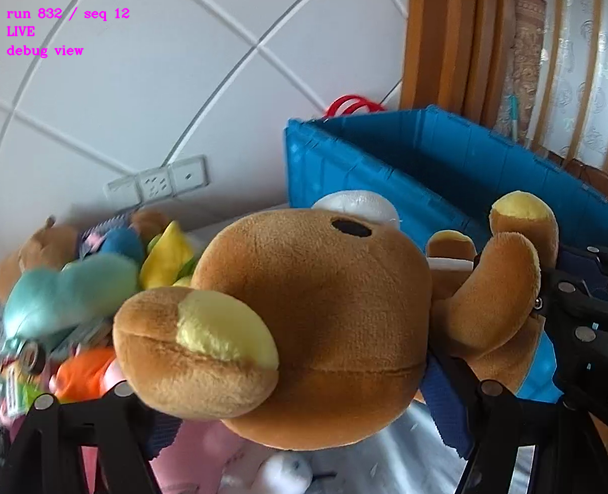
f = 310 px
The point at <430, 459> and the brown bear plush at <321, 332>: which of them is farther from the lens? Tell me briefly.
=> The farther one is the point at <430, 459>.
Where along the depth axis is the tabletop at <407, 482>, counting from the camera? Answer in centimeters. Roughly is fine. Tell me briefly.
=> That's 33 cm.
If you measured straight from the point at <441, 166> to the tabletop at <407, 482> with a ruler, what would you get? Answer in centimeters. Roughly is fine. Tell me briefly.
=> Looks like 68 cm.
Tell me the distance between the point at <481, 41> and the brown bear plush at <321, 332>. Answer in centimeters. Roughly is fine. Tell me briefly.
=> Best guess: 109 cm.
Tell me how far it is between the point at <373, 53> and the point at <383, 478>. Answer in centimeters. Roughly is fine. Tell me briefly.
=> approx 100 cm
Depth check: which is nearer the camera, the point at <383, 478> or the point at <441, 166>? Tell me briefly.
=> The point at <383, 478>.
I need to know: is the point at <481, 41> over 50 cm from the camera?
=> yes
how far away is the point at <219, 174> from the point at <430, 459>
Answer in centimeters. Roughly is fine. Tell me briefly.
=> ~78 cm
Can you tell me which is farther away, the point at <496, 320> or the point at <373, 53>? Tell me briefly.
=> That's the point at <373, 53>.
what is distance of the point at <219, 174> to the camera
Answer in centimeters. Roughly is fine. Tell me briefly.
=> 77 cm from the camera.
